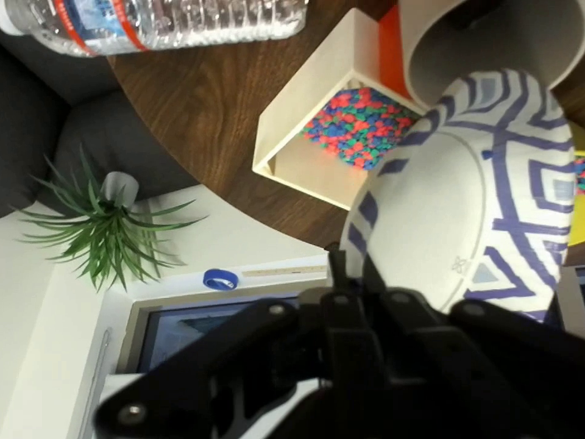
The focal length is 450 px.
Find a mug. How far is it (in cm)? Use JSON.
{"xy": [516, 45], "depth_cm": 23.9}
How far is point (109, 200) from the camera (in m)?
1.101
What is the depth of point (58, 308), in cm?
123.7
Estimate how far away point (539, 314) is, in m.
0.188
